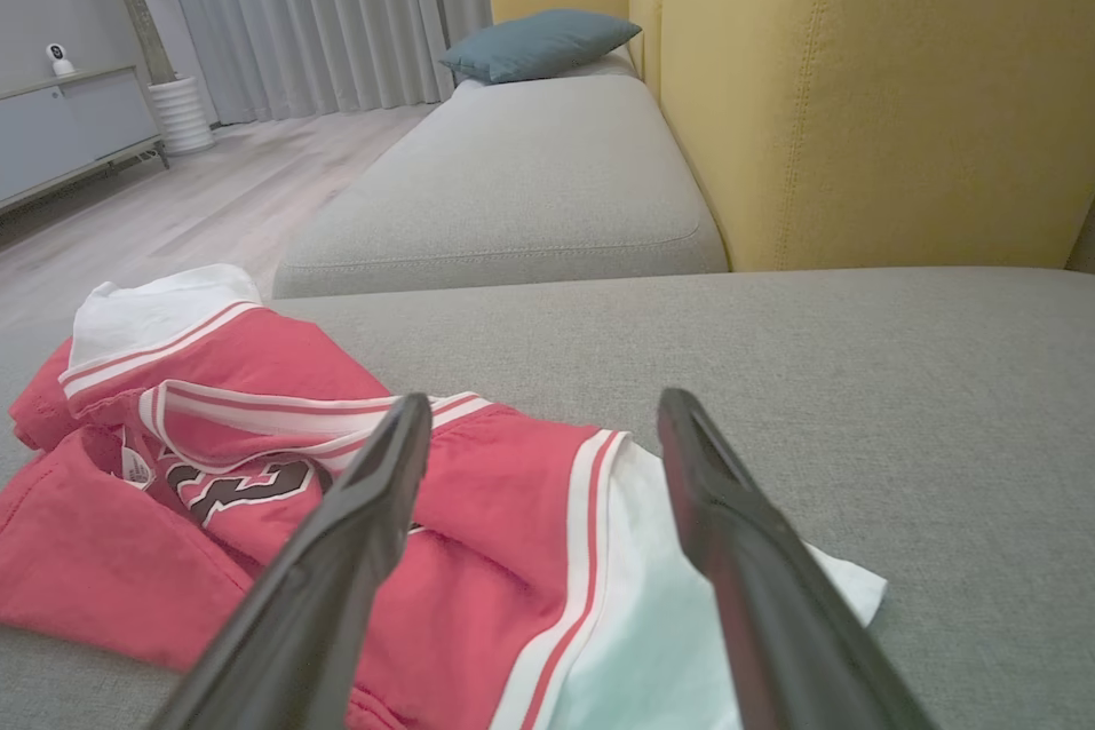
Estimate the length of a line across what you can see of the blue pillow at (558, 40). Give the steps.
True size ≈ 53.6 cm
Endpoints: (453, 70), (627, 21)
Apparent size = sqrt((627 - 453)^2 + (70 - 21)^2) = 181 px
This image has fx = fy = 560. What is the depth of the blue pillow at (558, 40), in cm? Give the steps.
Distance from the camera = focal length * true size / apparent size = 560 * 53.6 / 181 = 165.8 cm
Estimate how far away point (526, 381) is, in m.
0.341
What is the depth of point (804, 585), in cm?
6.8
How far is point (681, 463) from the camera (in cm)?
9.1
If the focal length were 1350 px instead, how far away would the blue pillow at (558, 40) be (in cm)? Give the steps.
Distance from the camera = focal length * true size / apparent size = 1350 * 53.6 / 181 = 399.8 cm
